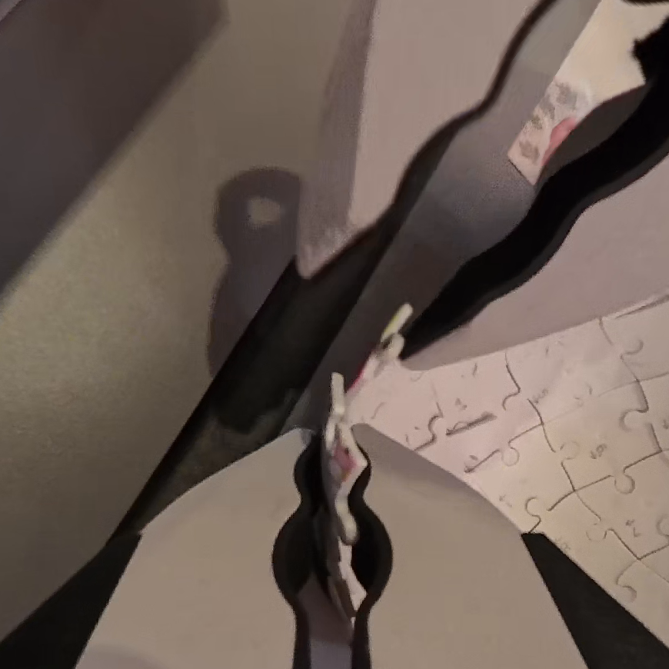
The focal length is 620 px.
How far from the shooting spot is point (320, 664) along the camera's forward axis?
0.526 ft

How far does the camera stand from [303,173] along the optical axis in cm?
20.1

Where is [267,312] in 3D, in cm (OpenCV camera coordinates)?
(-1.9, -0.4, 18.3)

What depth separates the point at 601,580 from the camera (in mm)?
175

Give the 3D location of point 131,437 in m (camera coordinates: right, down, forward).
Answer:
(-0.052, 0.027, 0.156)

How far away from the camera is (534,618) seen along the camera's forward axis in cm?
7.4

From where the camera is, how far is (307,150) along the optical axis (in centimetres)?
20.3

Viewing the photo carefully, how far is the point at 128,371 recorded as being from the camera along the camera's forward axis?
0.161 m

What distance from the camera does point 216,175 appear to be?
18.7cm

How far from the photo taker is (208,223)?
0.182 meters

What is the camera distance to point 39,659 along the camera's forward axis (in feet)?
0.222

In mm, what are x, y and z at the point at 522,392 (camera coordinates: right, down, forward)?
(56, 19, 185)
